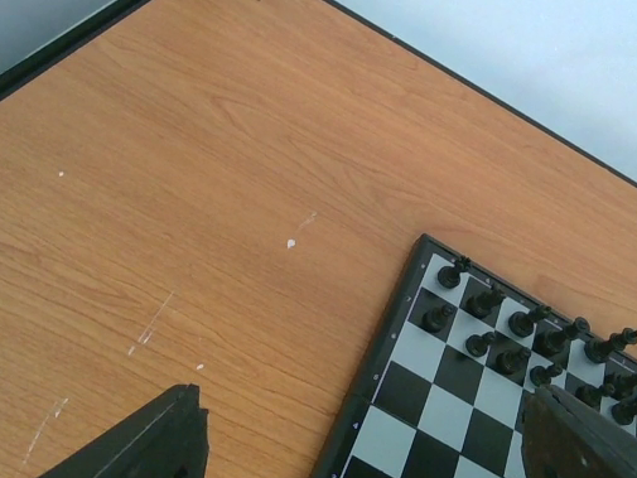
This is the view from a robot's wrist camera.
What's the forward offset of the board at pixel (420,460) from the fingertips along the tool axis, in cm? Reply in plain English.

Along where the gripper points, the separation between its tips and the board at pixel (420,460) is 14.0 cm.

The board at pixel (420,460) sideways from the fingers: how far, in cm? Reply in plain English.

To be in line with the board at pixel (420,460), the fingertips should slide 3.4 cm right.

